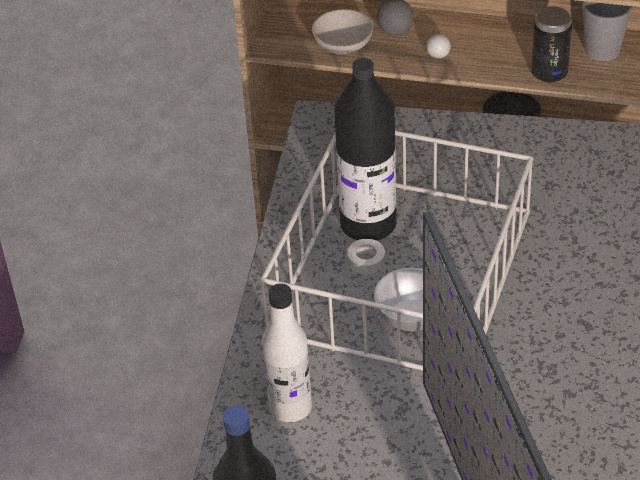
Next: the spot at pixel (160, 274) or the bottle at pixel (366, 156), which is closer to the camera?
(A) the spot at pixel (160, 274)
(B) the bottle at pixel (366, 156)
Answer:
(B) the bottle at pixel (366, 156)
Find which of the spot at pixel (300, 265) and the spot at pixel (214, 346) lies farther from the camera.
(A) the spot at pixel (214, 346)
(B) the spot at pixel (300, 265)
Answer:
(A) the spot at pixel (214, 346)
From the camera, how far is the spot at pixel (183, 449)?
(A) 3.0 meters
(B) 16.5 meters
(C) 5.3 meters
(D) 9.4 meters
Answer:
(A) 3.0 meters
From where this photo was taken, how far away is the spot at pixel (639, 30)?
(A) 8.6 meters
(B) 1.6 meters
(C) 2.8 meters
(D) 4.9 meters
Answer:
(C) 2.8 meters
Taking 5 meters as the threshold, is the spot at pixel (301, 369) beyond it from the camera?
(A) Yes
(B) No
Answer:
(B) No
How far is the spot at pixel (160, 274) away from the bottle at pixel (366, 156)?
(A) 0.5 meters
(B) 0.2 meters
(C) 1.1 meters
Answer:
(C) 1.1 meters
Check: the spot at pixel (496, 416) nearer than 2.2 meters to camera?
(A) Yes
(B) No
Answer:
(A) Yes
